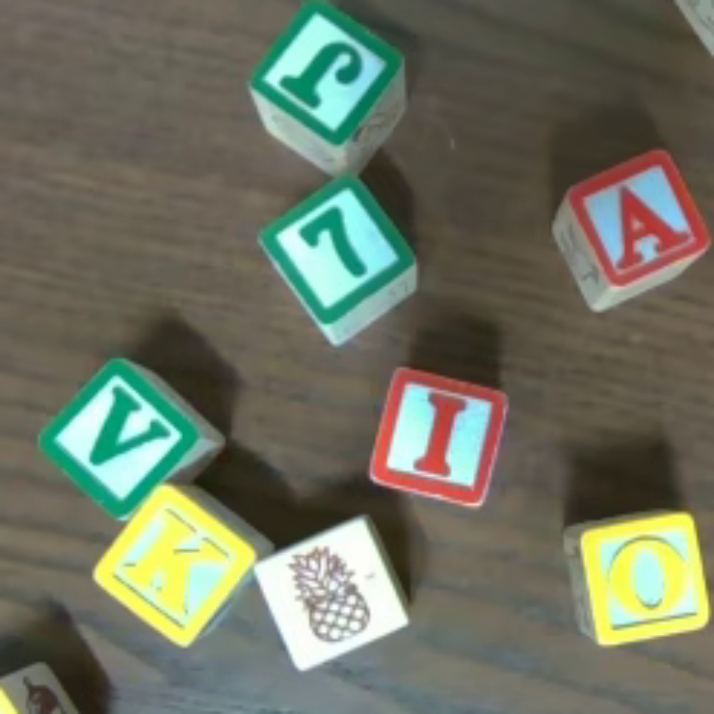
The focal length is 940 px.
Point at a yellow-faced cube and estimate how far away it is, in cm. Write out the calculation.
Pixel: (631, 553)
Edge pixels: (572, 589), (701, 567)
Size in pixels = √((701 − 572)² + (589 − 567)²) = 131 px
Actual size ≈ 3.3 cm
Depth = focal length × actual size / size in pixels = 940 × 3.3 / 131 = 23.7 cm
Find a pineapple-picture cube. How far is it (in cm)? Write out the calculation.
Pixel: (325, 579)
Edge pixels: (277, 618), (388, 569)
Size in pixels = √((388 − 277)² + (618 − 569)²) = 121 px
Actual size ≈ 3.0 cm
Depth = focal length × actual size / size in pixels = 940 × 3.0 / 121 = 23.3 cm
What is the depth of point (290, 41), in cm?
23.9
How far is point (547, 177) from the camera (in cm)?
27.1
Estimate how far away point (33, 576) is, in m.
0.260
